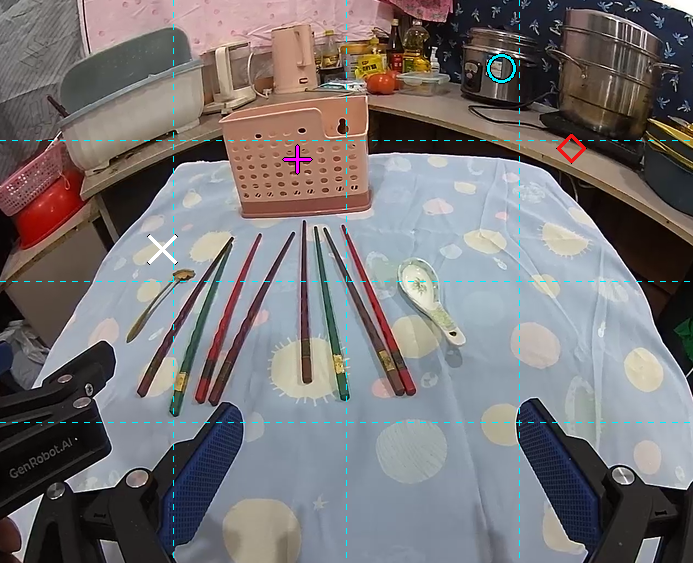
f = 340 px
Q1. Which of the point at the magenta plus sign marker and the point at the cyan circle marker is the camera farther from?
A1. point at the cyan circle marker

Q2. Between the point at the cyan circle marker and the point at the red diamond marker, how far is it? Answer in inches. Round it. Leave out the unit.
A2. 15

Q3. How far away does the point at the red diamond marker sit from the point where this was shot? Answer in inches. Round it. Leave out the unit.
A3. 24

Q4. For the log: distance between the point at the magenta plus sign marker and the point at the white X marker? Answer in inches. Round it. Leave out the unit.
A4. 9

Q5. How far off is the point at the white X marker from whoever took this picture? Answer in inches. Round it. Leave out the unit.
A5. 17

